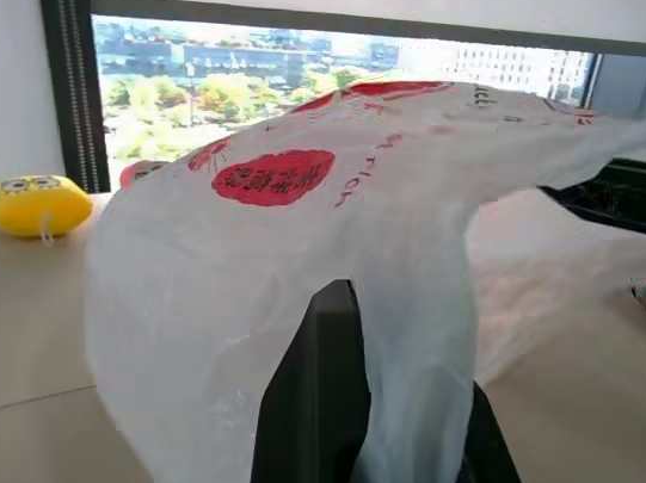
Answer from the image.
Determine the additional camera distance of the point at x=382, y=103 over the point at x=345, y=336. 4.9 in
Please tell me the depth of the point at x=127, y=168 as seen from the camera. 20.1 in
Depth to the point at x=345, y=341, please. 2.8 in
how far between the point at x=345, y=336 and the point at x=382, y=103 5.7 in
